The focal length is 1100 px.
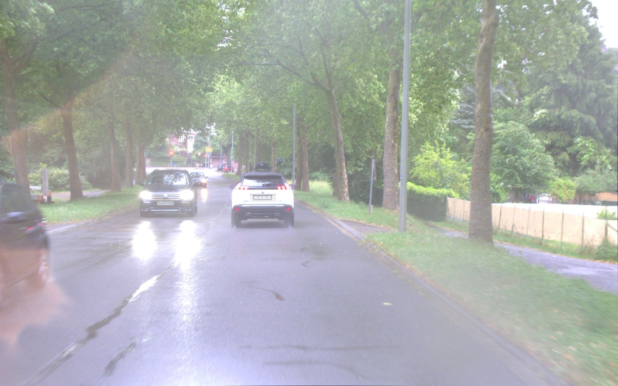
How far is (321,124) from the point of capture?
72.6m

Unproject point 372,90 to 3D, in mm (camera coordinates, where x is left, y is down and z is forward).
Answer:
(-2903, -4366, 48949)

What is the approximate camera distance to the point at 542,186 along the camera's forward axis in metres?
71.8

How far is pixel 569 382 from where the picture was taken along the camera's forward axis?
798 centimetres

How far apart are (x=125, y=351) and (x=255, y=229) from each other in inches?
796

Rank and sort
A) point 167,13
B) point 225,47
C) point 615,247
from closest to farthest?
point 615,247
point 167,13
point 225,47

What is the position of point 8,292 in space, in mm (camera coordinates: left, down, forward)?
(3254, 1122, 12039)

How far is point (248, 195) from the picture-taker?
2989 cm

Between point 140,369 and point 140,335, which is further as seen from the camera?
point 140,335

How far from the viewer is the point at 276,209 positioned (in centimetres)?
2966

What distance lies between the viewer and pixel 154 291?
14094 mm

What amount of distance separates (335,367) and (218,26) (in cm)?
4187

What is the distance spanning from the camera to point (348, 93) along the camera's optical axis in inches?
2126

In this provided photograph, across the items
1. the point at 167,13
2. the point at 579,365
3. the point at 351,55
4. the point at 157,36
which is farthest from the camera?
the point at 351,55

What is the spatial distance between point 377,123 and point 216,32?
17491 millimetres

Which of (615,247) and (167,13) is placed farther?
(167,13)

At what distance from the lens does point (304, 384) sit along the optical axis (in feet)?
26.1

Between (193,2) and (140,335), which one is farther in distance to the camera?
(193,2)

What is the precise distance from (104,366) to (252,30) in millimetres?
44824

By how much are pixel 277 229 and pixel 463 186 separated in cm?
4496

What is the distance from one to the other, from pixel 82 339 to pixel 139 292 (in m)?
3.84

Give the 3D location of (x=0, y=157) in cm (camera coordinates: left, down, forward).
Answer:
(1751, -178, 6308)

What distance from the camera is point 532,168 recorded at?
71467 mm
